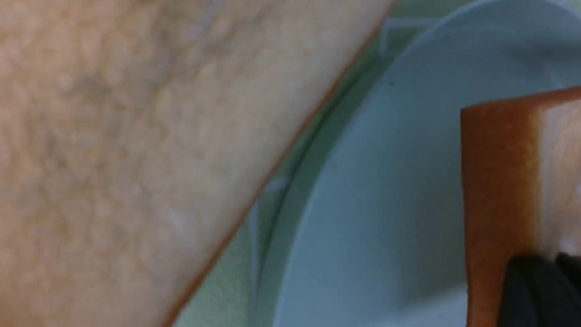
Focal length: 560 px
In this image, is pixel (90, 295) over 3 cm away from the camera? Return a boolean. true
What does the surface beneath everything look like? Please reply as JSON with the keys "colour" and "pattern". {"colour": "muted green", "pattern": "pale lines"}
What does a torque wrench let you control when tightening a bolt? How much turning force is applied.
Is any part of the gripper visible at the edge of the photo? Yes, a dark tip at the lower right.
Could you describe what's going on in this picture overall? A close-up view shows what looks like a slice of bread with a brown crust filling the left side, very near the camera. Another similar piece is at the right, by a dark gripper tip and above a pale, round plate. The image is rather blurry, and a greenish surface with light lines shows beneath.
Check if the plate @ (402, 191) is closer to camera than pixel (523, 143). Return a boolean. false
